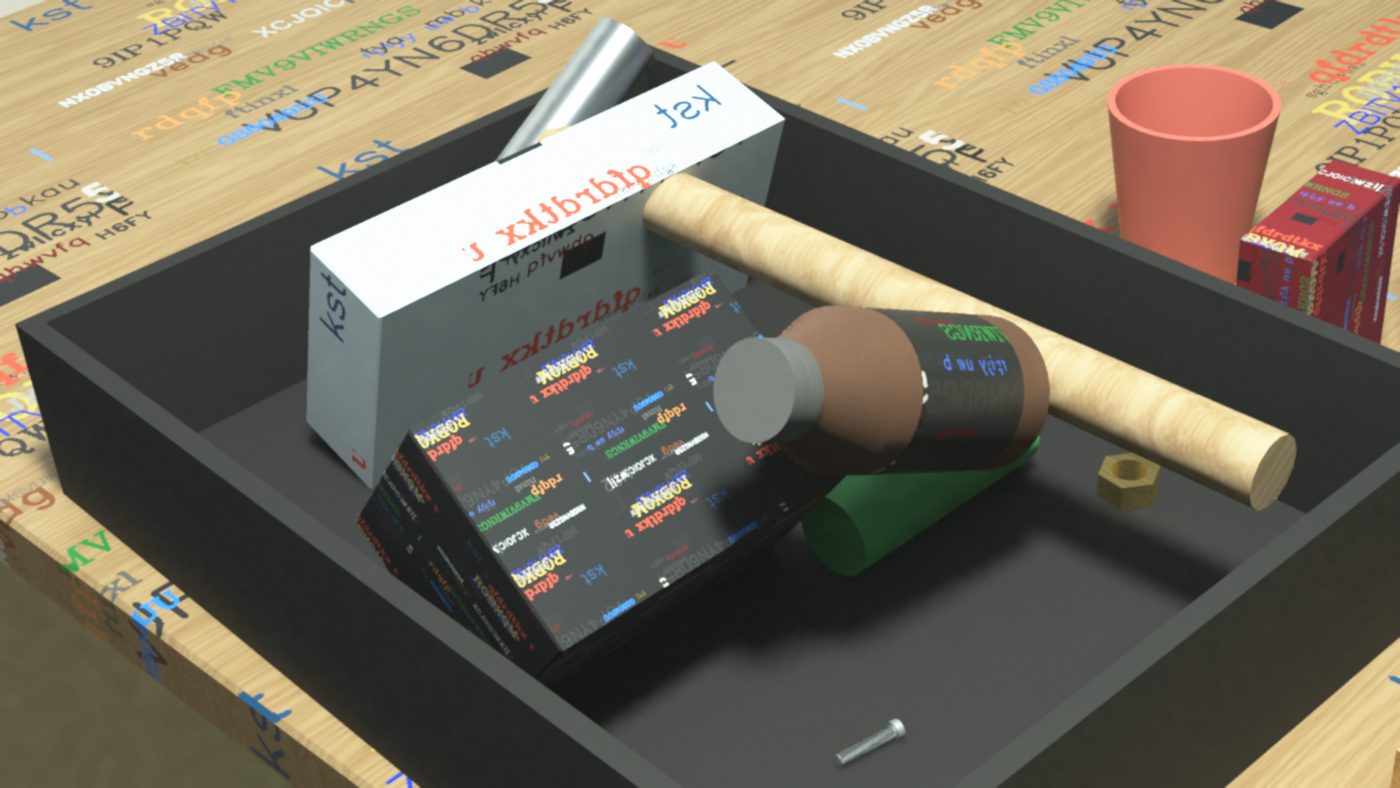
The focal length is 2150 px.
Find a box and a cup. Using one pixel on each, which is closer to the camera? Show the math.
Box: at (589, 489), depth ≈ 64.5 cm
Cup: at (1191, 176), depth ≈ 82.5 cm
Comparison: 64.5 < 82.5
Closer to the camera: box
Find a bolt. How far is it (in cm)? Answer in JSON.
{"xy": [871, 742], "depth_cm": 65.4}
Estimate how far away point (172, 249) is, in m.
0.95
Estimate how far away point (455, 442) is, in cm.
63.6
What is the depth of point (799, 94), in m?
1.04
